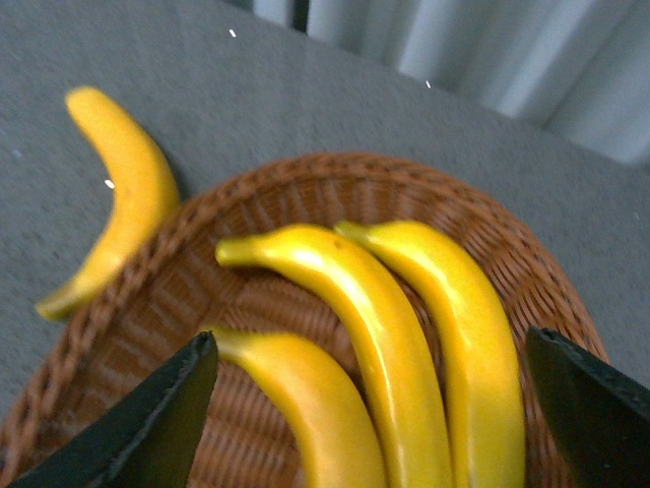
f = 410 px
- Does the distance from the fingertips to the banana @ <145, 195>, in a straight line, come to more than 30 cm? Yes or no?
- no
- Could you work out how the basket @ <173, 289> must move to reach the banana @ <145, 195>, in terms of the camera's left/right, up/down and forward/back? (in cm)
- left: 3.1 cm / up: 5.6 cm / forward: 3.5 cm
